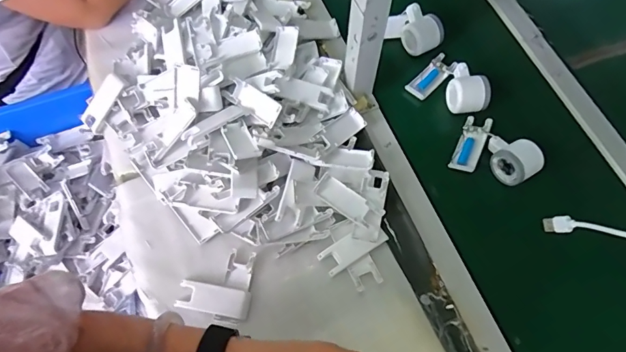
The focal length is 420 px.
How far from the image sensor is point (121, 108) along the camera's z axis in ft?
2.262

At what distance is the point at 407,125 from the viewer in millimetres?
730

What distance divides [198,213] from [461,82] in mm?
474

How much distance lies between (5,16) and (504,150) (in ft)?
3.011

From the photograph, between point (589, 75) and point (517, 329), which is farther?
point (589, 75)

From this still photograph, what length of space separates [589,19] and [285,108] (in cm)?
152.3

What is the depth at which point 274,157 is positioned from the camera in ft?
2.159

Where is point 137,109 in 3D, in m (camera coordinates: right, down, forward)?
(-0.290, -0.109, 0.691)

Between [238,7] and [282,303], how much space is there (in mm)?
542

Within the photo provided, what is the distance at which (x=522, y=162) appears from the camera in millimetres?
662

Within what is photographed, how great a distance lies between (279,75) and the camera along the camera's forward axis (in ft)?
2.202

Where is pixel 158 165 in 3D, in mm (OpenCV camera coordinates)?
(-236, -15, 632)

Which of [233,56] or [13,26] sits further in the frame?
[13,26]

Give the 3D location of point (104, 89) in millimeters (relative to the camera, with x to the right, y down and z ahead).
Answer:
(-346, -142, 691)

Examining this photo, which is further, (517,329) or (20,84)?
(20,84)

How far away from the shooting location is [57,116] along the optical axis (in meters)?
0.815

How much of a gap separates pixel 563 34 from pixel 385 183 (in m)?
1.447

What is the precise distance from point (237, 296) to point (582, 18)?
1720 millimetres

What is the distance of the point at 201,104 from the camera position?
2.137 ft

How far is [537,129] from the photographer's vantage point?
796mm

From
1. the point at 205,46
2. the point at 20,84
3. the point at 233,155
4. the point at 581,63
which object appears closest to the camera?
the point at 233,155

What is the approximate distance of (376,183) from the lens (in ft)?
2.099

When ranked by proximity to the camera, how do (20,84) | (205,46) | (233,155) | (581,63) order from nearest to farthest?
(233,155) → (205,46) → (581,63) → (20,84)
